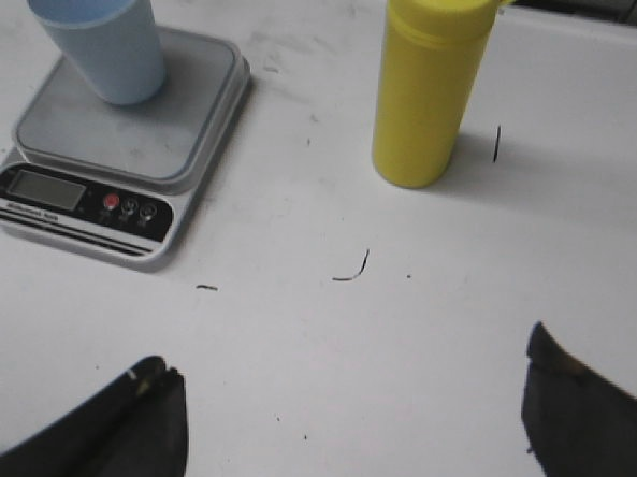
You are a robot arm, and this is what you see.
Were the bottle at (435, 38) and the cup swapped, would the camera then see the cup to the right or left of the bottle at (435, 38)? right
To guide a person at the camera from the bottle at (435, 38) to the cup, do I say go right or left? left
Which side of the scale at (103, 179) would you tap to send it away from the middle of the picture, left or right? right
